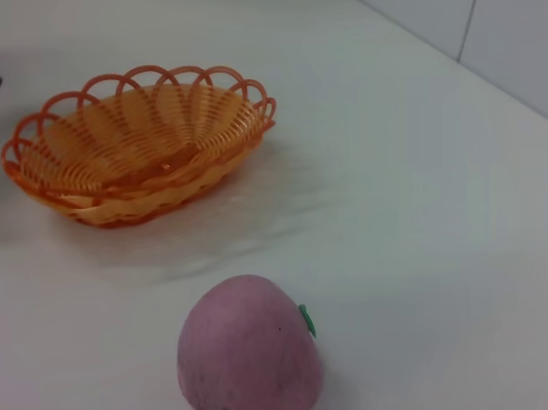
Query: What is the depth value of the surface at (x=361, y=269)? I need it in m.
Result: 0.316
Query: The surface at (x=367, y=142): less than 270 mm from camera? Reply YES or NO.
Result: NO.
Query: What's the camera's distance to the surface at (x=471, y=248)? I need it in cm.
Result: 33.6
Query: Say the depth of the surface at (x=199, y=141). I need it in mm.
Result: 375
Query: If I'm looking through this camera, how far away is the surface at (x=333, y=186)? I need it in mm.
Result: 379
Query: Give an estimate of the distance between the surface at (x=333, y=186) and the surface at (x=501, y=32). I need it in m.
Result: 0.246
